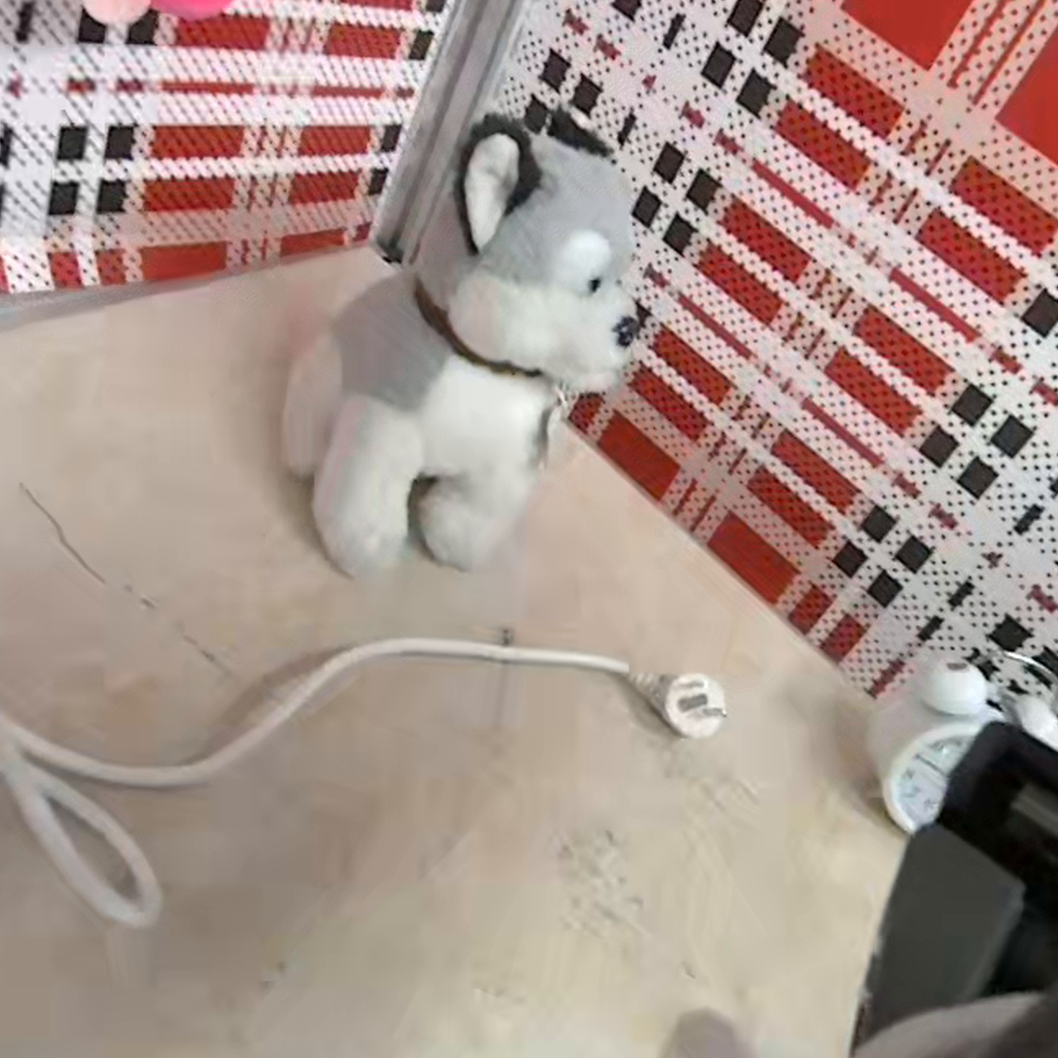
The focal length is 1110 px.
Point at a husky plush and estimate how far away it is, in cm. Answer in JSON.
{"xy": [443, 374], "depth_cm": 56.0}
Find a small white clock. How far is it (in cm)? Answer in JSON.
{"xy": [934, 714], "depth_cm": 60.9}
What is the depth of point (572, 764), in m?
0.575
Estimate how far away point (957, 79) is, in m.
0.656
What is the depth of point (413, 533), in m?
0.643
